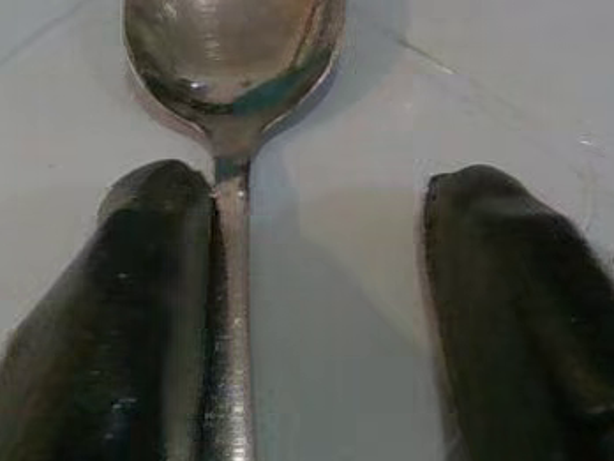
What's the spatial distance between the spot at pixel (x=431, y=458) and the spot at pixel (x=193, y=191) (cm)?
4.5 cm

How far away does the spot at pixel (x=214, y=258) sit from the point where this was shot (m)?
0.104 m

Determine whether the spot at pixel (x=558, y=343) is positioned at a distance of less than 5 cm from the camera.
nope

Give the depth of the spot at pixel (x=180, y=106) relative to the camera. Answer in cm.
11.6 cm

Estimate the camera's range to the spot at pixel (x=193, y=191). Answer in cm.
9.9 cm

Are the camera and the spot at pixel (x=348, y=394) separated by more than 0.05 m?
yep

